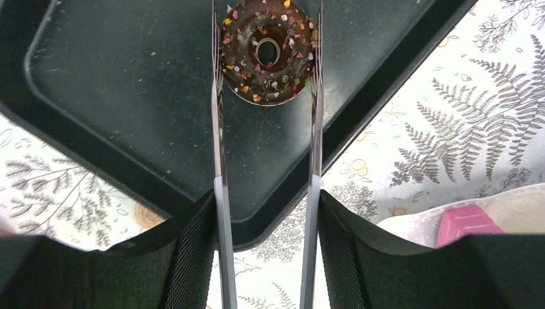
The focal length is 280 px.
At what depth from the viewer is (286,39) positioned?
140mm

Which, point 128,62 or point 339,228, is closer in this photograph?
point 339,228

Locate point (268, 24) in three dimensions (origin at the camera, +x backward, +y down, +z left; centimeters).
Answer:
(-13.9, -6.7, 0.2)

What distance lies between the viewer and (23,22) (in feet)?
0.620

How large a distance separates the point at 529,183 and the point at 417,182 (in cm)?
9.6

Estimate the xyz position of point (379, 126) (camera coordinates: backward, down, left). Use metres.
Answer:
(-0.218, -0.024, -0.083)

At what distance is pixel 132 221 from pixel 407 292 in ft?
0.814

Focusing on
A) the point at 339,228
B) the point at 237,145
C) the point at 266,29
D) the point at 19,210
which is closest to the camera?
the point at 339,228

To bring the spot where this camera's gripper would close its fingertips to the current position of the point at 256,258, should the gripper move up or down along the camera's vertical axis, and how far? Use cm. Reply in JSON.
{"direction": "down", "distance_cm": 7.5}

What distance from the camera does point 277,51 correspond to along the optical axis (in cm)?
14.5

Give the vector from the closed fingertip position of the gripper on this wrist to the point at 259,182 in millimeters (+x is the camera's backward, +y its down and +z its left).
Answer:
(-84, 2, 10)

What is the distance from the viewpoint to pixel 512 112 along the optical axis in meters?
0.213

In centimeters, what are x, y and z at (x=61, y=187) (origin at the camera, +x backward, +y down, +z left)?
(-23.7, 2.6, 18.5)

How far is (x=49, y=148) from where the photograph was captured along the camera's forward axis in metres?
0.227

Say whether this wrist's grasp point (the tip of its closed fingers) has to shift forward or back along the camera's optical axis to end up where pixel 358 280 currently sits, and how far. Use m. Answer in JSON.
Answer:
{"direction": "back", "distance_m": 0.072}

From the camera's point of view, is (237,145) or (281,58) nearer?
(281,58)

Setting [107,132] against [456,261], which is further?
[107,132]

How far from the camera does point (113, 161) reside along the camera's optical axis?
0.218 metres

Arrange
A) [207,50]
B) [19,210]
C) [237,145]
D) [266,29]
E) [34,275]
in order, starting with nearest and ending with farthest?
1. [34,275]
2. [266,29]
3. [207,50]
4. [237,145]
5. [19,210]

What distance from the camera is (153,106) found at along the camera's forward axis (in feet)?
0.705

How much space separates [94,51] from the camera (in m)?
0.203

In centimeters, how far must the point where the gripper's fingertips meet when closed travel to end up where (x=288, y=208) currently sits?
6.9

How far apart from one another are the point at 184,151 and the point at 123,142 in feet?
0.164

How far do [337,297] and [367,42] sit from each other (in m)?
0.172

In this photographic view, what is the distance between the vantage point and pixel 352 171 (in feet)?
0.753

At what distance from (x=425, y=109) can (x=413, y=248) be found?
6.91 inches

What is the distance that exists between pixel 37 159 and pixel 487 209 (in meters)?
0.373
